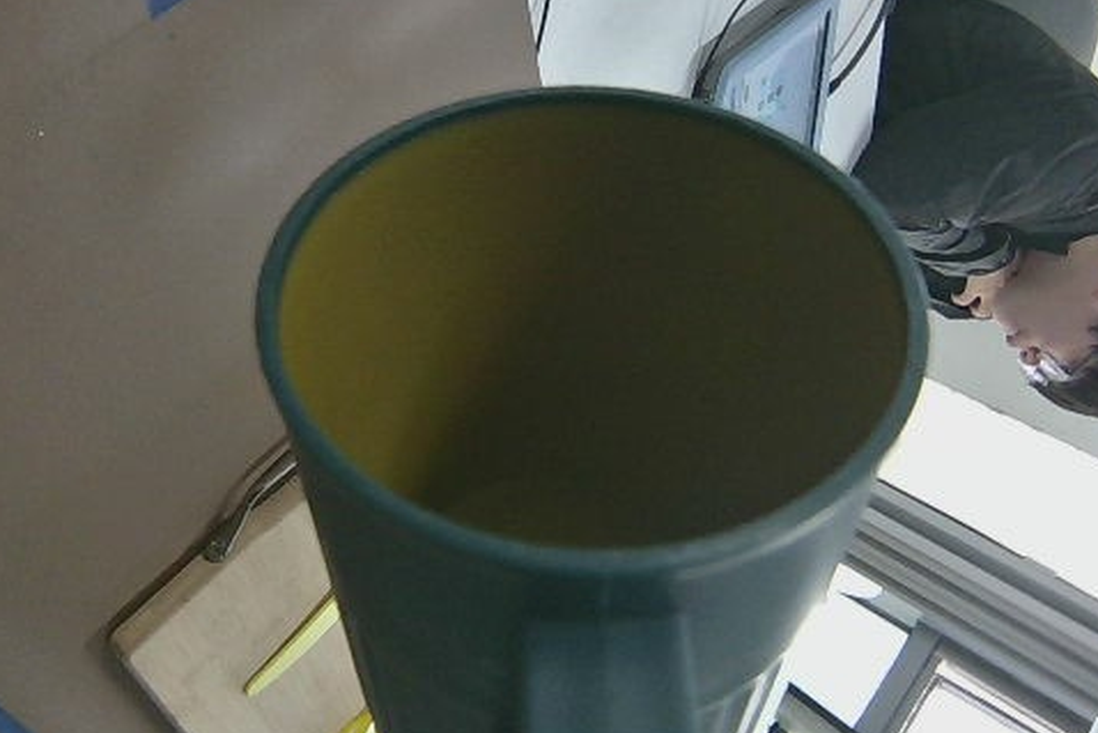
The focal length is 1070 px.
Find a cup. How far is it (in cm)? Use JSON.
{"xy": [552, 550], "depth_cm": 10.0}
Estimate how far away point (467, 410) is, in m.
0.185
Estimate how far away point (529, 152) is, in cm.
15.7
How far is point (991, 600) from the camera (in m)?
0.583
